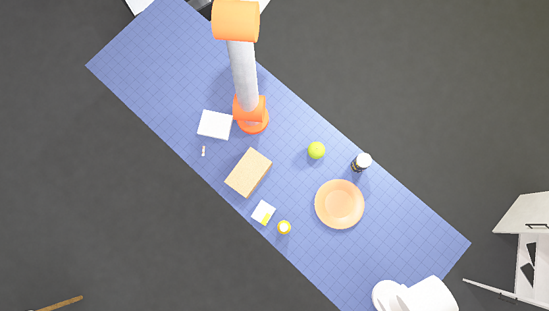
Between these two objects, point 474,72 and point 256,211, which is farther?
point 474,72

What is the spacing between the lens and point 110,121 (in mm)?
2498

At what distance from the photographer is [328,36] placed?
8.429ft

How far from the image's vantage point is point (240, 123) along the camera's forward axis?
4.762ft

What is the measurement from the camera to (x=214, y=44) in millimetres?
1570

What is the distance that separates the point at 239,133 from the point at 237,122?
53 mm

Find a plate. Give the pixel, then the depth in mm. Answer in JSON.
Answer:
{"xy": [339, 203], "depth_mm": 1398}

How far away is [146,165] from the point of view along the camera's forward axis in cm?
242.0

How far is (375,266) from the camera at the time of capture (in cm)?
134.7

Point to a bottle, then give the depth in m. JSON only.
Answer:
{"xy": [284, 226], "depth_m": 1.237}

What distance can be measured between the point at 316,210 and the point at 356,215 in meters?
0.163

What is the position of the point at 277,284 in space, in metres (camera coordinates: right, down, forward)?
(0.020, 0.844, 2.225)

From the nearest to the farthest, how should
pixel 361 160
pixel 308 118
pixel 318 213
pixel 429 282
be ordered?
pixel 429 282 < pixel 361 160 < pixel 318 213 < pixel 308 118

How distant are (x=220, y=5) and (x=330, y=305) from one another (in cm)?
194.3

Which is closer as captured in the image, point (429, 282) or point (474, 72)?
point (429, 282)

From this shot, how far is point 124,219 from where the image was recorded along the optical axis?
7.708 feet

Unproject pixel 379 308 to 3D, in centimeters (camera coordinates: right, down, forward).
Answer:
(39.7, 57.8, 128.3)

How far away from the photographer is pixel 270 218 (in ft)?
4.586

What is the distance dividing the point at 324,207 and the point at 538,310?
5.905 feet

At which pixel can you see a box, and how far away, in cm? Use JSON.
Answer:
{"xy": [248, 172], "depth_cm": 138.6}
